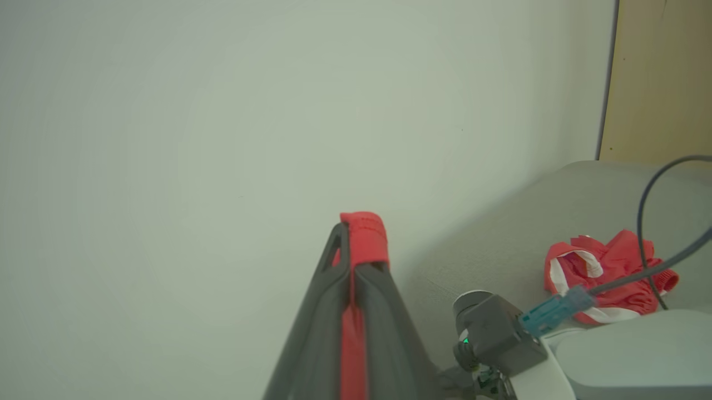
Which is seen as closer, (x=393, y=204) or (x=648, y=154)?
(x=393, y=204)

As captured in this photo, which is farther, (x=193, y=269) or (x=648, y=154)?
(x=648, y=154)

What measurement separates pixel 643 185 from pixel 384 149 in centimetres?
83.2

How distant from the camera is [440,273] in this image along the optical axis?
614 mm

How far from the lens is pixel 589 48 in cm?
120.9

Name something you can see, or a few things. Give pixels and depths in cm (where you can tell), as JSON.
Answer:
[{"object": "wooden panel", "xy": [662, 78]}, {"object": "seat", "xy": [533, 221], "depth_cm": 70.7}]

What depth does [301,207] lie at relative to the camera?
560mm

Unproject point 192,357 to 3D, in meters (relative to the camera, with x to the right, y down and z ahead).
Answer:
(-0.303, 0.305, 0.496)

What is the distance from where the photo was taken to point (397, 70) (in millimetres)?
604

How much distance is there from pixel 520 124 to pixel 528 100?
9.2 centimetres

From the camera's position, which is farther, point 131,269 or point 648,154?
point 648,154

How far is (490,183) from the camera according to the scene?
0.97m

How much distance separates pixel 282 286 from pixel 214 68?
0.42 m

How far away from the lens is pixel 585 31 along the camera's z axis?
1.14 meters

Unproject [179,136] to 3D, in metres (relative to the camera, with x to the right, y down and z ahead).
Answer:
(-0.264, -0.088, 0.406)

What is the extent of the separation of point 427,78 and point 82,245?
72.9 centimetres

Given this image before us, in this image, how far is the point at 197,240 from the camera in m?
0.46

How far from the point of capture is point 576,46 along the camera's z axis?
44.05 inches
